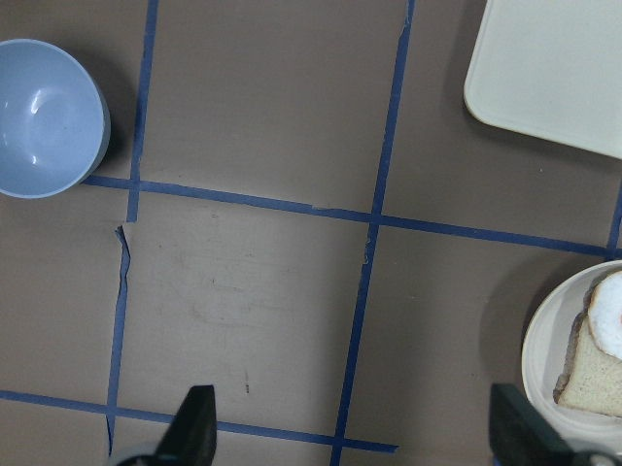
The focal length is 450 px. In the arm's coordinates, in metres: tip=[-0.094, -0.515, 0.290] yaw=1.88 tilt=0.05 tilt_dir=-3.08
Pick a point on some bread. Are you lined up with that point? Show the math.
Bread: at (590, 381)
Where the gripper would land: (325, 273)
Error right in the picture ≈ 0.262 m
Error up in the picture ≈ -0.113 m
Picture right, in the arm's axes = (cos(yaw), sin(yaw)) = (cos(1.88), sin(1.88)) = (-0.304, 0.953)
Picture up, in the arm's axes = (-sin(yaw), cos(yaw)) = (-0.953, -0.304)
Move = error right * picture right + error up * picture up = 0.262 * (-0.304, 0.953) + (-0.113) * (-0.953, -0.304) = (0.028, 0.284) m
Goal = tip + move = (-0.094, -0.515) + (0.028, 0.284) = (-0.066, -0.231) m
Length of the move = sqrt(0.028^2 + 0.284^2) = 0.285 m
Lined up (within 0.02 m)? 0.285 >= 0.02, so no
